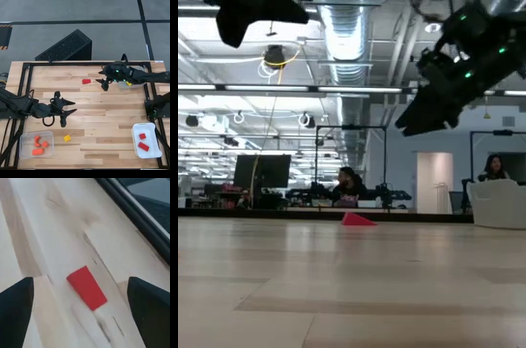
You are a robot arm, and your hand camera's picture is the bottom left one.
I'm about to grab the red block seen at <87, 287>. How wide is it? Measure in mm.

Roughly 32 millimetres

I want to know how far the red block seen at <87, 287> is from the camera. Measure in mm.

Roughly 279 millimetres

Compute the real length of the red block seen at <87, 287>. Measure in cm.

Roughly 6.1 centimetres

